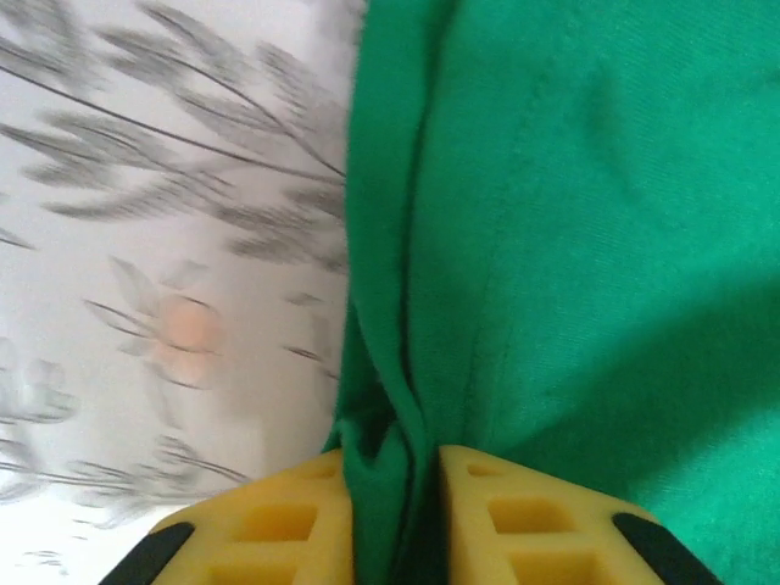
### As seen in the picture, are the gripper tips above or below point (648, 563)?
Above.

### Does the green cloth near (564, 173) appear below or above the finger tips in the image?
Above.

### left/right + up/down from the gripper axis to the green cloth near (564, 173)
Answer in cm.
Right 3.0 cm / up 5.3 cm.

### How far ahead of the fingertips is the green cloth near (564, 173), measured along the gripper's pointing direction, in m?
0.019 m.

